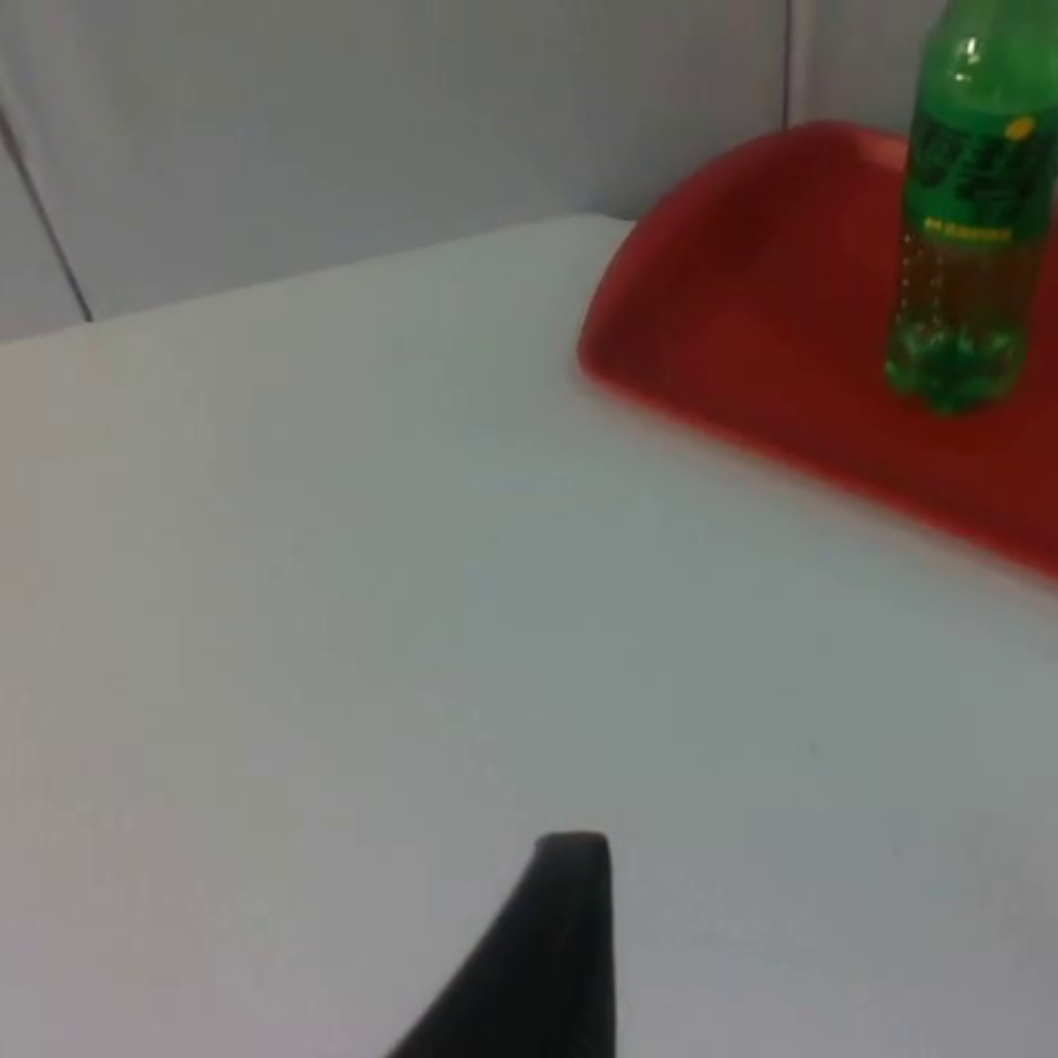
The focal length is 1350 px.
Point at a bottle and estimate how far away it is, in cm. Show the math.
Pixel: (999, 82)
Opposite edges: (905, 192), (1051, 213)
Size in the image = sqrt((1051 - 905)**2 + (213 - 192)**2) = 148 px
Actual size ~ 6.0 cm
Depth = focal length * actual size / size in the image = 1350 * 6.0 / 148 = 54.7 cm
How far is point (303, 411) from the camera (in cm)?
66.4
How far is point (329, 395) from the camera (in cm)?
67.1
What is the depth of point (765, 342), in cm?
67.6
